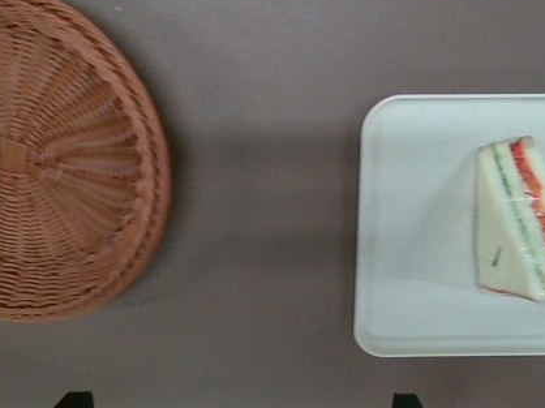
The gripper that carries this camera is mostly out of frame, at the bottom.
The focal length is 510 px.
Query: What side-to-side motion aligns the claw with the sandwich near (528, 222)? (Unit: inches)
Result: 8.4 inches to the right
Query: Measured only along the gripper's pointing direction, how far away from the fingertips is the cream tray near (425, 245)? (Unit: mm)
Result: about 330 millimeters
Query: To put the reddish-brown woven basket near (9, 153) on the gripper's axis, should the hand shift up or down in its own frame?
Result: up
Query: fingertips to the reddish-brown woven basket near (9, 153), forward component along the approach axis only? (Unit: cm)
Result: about 31.0 centimeters
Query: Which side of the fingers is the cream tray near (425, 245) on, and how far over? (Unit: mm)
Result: 151 millimeters to the right
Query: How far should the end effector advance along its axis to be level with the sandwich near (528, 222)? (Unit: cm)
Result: about 25.8 centimeters
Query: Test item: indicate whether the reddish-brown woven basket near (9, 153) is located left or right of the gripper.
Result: left
